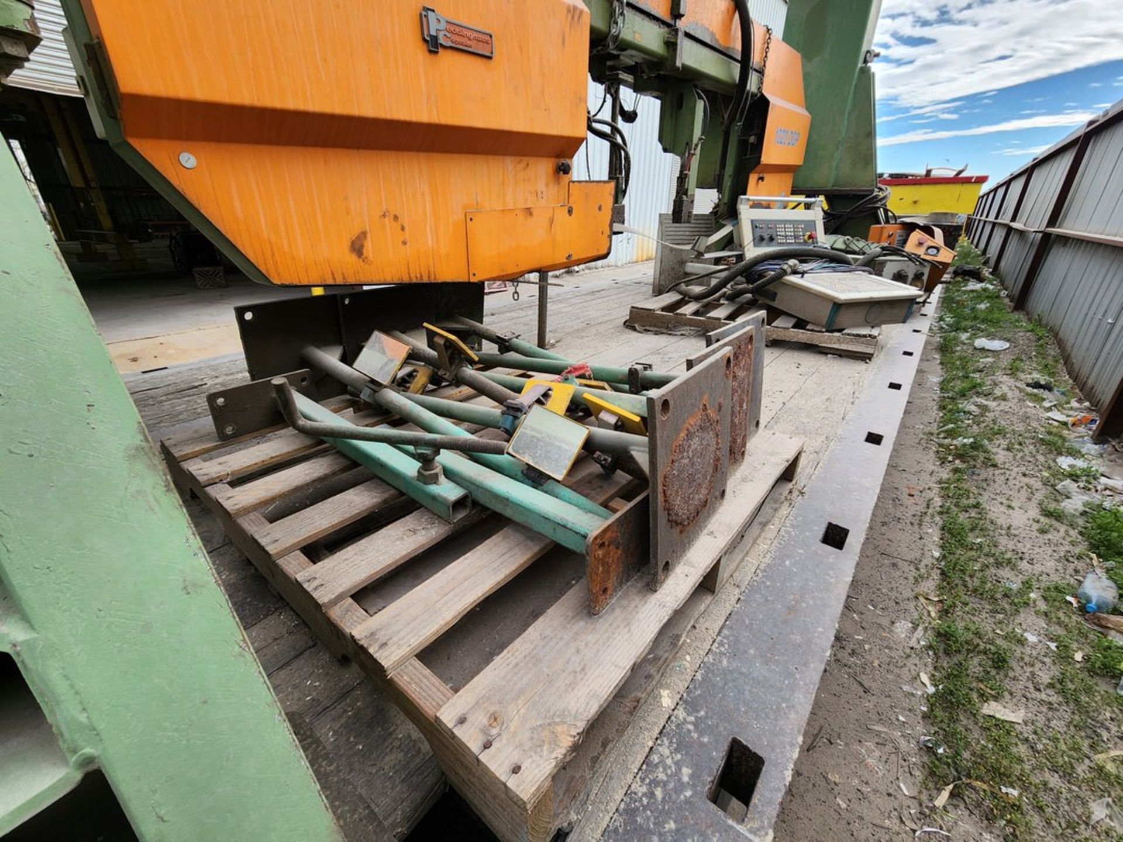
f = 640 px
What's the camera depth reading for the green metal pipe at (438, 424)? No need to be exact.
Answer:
1.6 meters
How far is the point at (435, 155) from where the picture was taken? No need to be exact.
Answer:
1.6 meters
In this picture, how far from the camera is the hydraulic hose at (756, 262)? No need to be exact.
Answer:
3.1 meters
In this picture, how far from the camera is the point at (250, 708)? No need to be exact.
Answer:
0.9 meters
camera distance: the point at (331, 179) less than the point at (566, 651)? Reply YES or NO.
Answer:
NO
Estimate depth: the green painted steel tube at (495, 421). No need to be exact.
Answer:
1.6 meters
